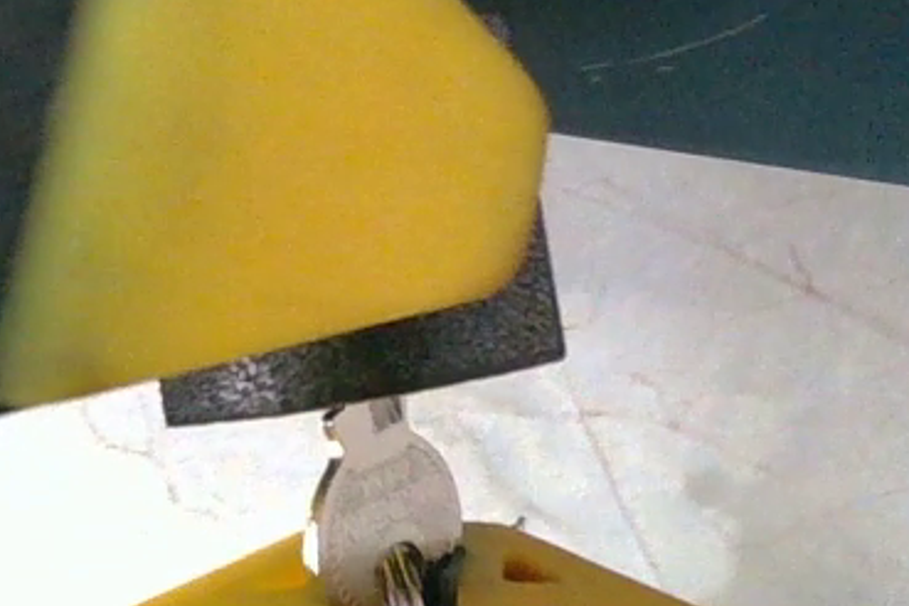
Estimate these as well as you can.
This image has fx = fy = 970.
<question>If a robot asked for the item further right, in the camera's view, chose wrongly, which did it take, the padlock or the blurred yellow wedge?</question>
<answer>The blurred yellow wedge</answer>
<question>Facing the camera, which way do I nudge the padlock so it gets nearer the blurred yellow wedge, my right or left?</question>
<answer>Right</answer>
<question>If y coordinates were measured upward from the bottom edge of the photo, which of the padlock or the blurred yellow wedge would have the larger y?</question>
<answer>The blurred yellow wedge</answer>
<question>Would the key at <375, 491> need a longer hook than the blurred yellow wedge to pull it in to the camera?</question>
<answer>Yes</answer>
